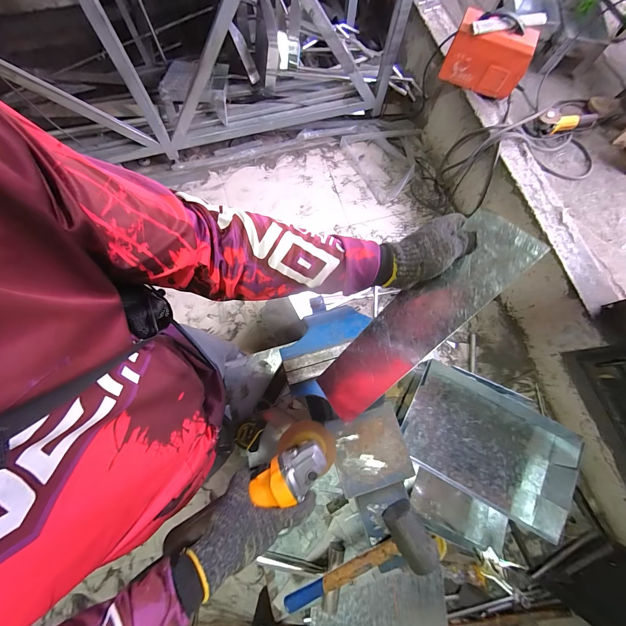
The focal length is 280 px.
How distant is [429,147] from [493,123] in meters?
0.422

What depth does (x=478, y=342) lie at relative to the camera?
136.4 centimetres

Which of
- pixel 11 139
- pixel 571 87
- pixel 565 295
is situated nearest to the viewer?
pixel 11 139

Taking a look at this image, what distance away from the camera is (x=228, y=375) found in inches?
31.12

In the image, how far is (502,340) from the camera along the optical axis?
1.376 m

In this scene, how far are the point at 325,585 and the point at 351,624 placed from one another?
2.588 ft

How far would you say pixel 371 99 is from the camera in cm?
154.8

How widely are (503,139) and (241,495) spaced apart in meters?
1.521

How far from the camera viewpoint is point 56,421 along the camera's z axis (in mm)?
203

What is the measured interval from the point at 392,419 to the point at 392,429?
0.062 feet

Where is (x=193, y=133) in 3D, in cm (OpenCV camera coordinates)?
(-62.4, -93.7, 145.9)

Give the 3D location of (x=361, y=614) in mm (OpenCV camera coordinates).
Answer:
(176, 1102, 1061)

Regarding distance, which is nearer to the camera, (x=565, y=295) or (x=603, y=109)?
(x=565, y=295)

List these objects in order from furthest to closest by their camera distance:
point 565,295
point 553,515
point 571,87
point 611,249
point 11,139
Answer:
1. point 571,87
2. point 611,249
3. point 565,295
4. point 553,515
5. point 11,139

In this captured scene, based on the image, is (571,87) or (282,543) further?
(571,87)

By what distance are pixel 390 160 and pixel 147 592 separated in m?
1.851

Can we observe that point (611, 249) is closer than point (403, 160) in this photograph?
Yes

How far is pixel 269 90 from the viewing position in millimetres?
1507

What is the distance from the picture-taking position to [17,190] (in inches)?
6.10

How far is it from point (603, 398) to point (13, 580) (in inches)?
64.02

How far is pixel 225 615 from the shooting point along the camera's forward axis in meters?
1.054

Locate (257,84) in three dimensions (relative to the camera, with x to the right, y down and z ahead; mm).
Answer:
(-297, -1202, 1475)

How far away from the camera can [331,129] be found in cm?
163.1
